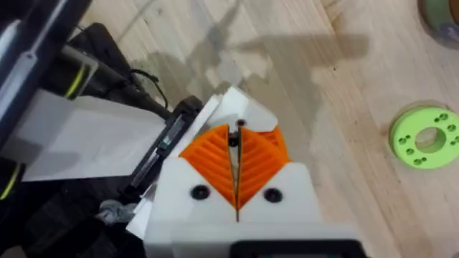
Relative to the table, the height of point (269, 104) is 0.000 m.
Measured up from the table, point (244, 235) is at 0.325 m.
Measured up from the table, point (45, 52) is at 0.295 m.
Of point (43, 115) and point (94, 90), point (94, 90) is lower.
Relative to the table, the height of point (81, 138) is 0.256 m.
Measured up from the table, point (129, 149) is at 0.217 m.
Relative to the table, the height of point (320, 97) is 0.000 m.
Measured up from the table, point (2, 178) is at 0.299 m.
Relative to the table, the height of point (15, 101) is 0.300 m.
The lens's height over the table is 0.393 m.
